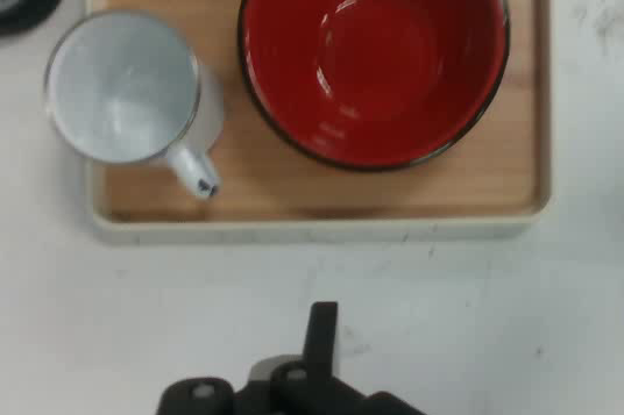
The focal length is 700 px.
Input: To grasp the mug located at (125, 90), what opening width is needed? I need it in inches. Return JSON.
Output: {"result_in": 4.1}
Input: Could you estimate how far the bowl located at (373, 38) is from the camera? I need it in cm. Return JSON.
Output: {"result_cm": 46.4}
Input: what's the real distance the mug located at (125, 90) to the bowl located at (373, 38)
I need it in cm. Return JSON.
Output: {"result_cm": 15.9}
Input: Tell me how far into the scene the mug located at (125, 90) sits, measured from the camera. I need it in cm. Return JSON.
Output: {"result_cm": 41.0}
